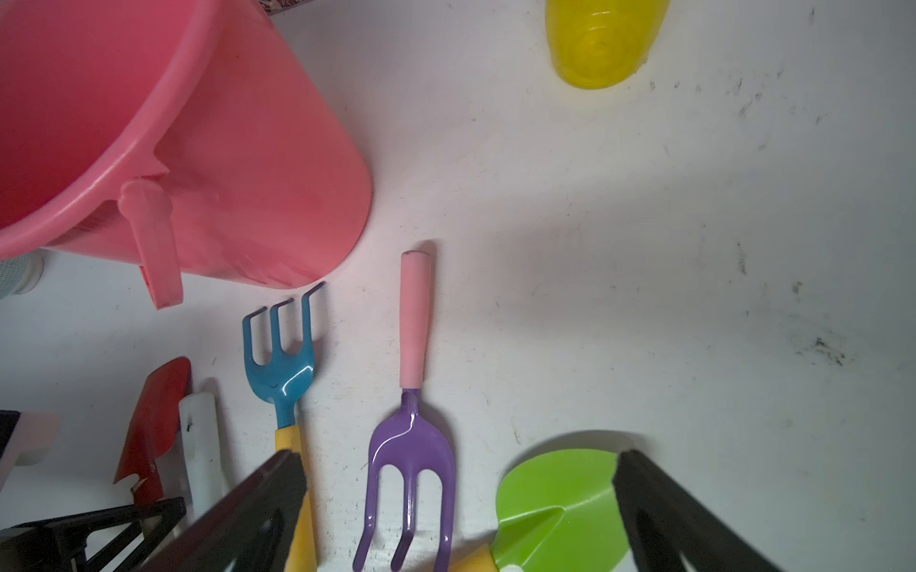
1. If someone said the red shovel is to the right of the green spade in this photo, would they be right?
No
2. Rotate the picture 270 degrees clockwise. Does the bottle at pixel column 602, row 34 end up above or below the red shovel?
Above
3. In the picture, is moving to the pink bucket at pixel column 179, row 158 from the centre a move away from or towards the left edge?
Towards
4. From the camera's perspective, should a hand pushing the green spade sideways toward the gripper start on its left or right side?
Right
